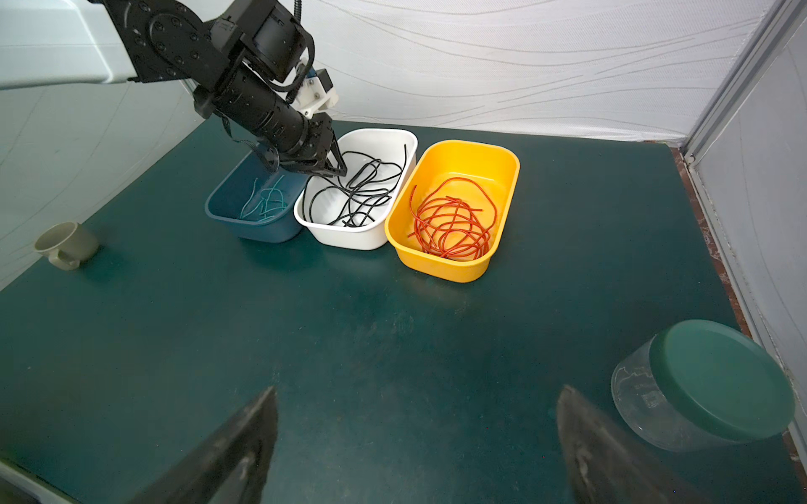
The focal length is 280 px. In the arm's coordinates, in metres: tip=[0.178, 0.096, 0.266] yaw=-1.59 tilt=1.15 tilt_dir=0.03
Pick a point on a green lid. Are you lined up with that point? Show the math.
Green lid: at (721, 380)
Where the gripper would land, going straight down: (441, 461)
Offset right in the image ≈ 0.216 m
Offset up in the image ≈ 0.036 m
Image right, in the arm's axes = (cos(yaw), sin(yaw)) = (cos(-1.59), sin(-1.59)) = (-0.019, -1.000)
Image up, in the arm's axes = (-sin(yaw), cos(yaw)) = (1.000, -0.019)
Move = offset right × image right + offset up × image up = 0.216 × (-0.019, -1.000) + 0.036 × (1.000, -0.019) = (0.032, -0.217) m
Target = tip + move = (0.178, 0.096) + (0.032, -0.217) = (0.210, -0.121) m
Length of the move = √(0.032² + (-0.217)²) = 0.219 m
Lined up (within 0.02 m)? 0.219 ≥ 0.02, so no
